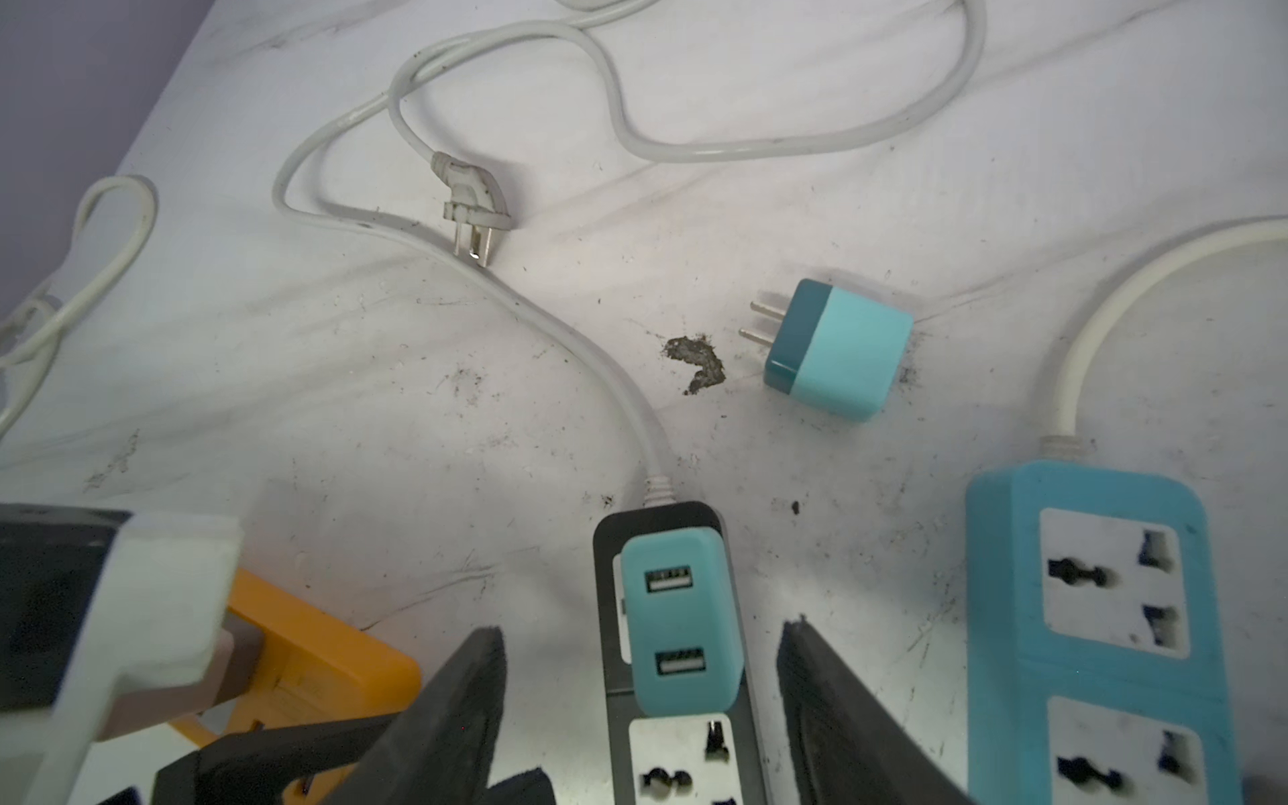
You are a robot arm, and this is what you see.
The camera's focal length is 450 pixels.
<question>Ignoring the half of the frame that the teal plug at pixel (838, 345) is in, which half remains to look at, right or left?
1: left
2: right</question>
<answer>1</answer>
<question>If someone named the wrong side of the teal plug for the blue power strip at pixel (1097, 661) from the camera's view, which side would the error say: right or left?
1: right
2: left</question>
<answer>2</answer>
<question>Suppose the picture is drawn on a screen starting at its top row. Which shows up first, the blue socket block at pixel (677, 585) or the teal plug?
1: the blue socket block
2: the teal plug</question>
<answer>2</answer>
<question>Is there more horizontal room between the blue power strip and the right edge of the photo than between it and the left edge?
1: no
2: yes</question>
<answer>1</answer>
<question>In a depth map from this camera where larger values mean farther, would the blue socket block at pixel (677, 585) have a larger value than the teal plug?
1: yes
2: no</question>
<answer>2</answer>
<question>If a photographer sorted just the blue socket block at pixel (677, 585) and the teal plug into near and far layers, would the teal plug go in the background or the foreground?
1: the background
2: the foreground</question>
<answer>1</answer>
